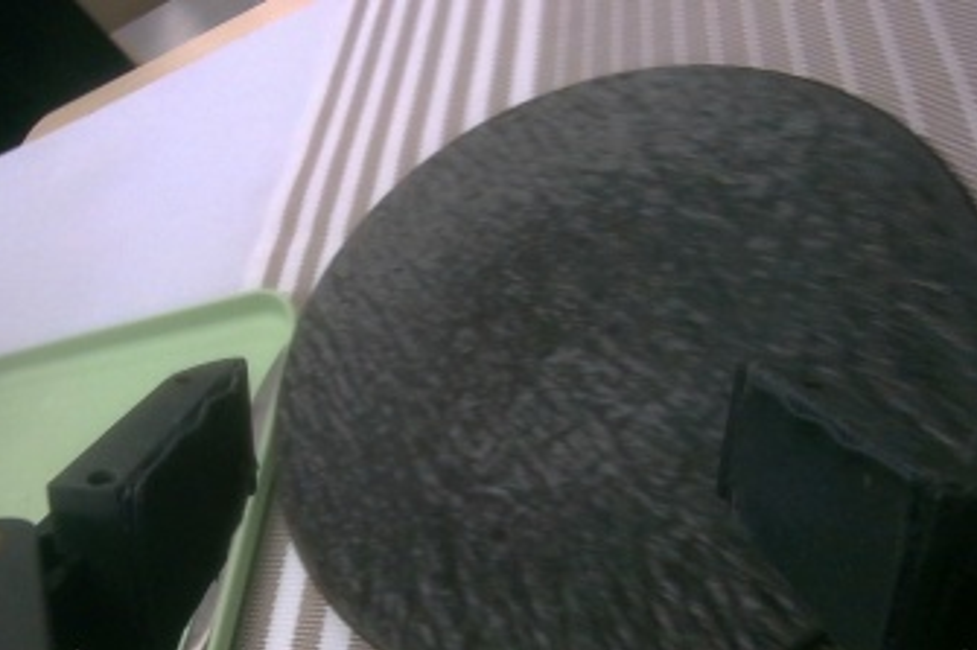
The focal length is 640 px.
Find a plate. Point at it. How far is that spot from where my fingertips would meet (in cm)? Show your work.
Where the fingertips would meet: pixel (477, 386), depth ≈ 11.2 cm
Plate: pixel (628, 362), depth ≈ 18.4 cm
Ahead = object depth − fingertip depth = 18.4 − 11.2 = 7.2 cm
Right of the fingertips ≈ 5.0 cm
Down from the fingertips ≈ -0.3 cm
Straight-line distance = √(ahead² + right² + down²) = √(7.2² + 5.0² + (-0.3)²) = 8.8 cm
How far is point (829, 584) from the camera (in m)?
0.068
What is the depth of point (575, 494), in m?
0.171
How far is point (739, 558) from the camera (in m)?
0.140
